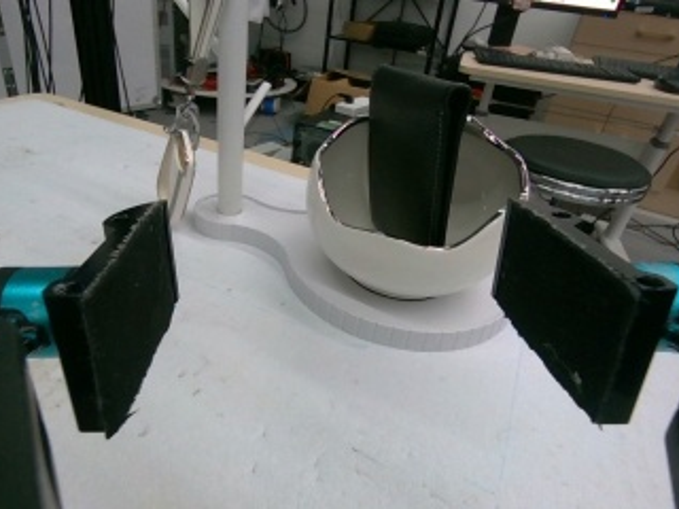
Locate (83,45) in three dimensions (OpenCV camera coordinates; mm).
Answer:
(-698, -571, 1191)

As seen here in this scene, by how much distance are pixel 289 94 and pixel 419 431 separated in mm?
3102

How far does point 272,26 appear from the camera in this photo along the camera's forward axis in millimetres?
3237

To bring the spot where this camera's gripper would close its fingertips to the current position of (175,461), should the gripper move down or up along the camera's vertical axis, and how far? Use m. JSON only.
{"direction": "down", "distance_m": 0.082}

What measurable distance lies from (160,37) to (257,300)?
2635 millimetres

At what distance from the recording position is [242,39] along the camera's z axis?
30.6cm

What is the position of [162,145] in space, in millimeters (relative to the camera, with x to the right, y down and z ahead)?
(-204, -126, 513)

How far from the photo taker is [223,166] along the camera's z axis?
1.137 ft

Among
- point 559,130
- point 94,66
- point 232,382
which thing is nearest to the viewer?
point 232,382

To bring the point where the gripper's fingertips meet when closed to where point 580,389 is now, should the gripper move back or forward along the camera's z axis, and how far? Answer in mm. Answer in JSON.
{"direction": "back", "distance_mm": 22}

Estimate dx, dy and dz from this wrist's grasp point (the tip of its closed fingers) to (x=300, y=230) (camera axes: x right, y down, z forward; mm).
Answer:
(-30, -27, 243)

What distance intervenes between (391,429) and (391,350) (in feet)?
0.18

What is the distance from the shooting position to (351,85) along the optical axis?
8.134 ft

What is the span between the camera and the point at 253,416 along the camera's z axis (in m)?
0.22

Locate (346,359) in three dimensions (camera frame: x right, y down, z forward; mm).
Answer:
(4, 60, 264)

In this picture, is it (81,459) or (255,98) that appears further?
(255,98)

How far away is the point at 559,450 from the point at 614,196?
0.89 m

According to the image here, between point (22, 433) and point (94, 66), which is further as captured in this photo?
point (94, 66)

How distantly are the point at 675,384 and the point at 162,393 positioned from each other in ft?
0.96

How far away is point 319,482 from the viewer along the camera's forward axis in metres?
0.20

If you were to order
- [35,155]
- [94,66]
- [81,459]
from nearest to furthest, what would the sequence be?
[81,459]
[35,155]
[94,66]

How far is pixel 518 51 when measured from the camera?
4.977ft

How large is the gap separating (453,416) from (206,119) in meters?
2.65

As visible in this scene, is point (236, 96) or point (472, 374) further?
point (236, 96)

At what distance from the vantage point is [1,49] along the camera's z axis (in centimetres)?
165.8

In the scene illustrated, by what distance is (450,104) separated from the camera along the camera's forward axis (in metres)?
0.23

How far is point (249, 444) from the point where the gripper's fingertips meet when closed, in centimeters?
13.0
